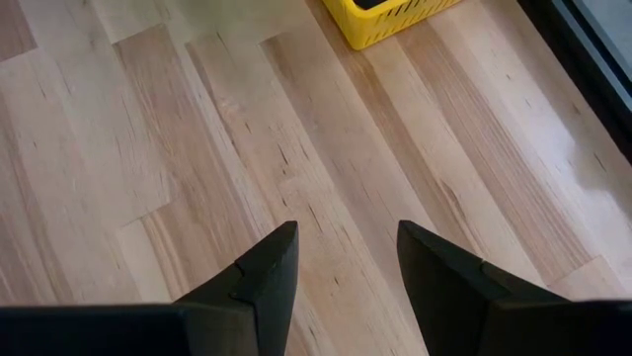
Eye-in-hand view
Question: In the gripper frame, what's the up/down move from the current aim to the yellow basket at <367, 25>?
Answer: up by 0.073 m

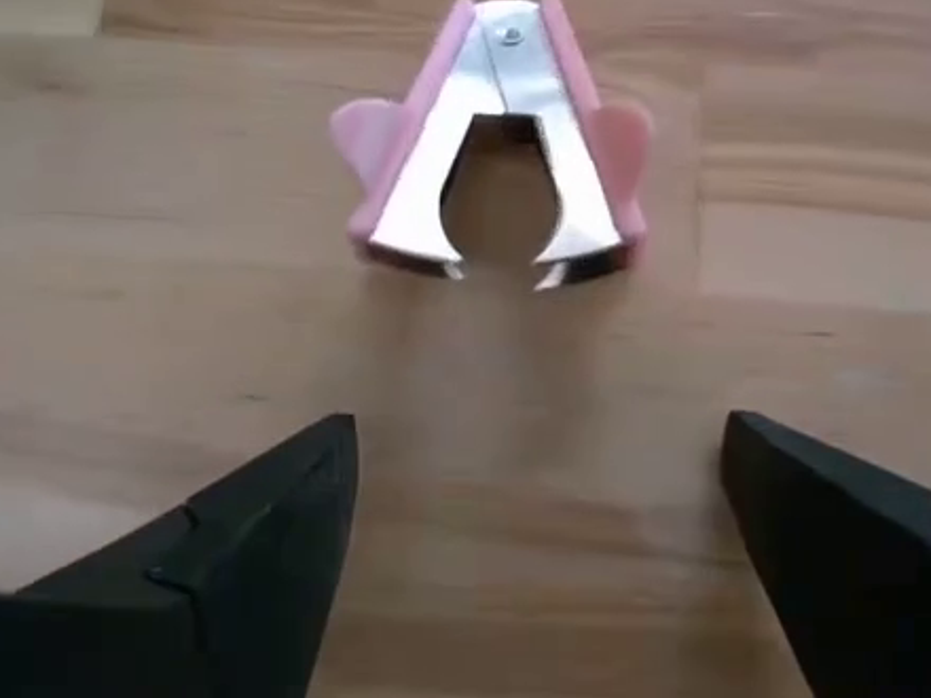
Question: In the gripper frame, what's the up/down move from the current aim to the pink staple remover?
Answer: up by 0.055 m

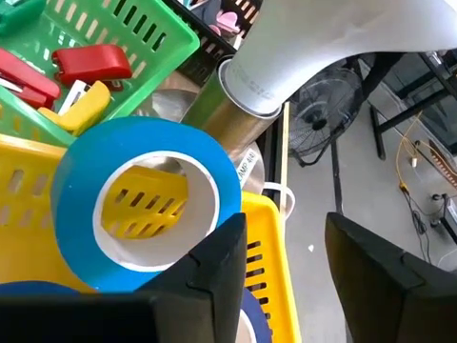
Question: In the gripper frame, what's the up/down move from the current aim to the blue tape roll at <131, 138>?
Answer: up by 0.032 m

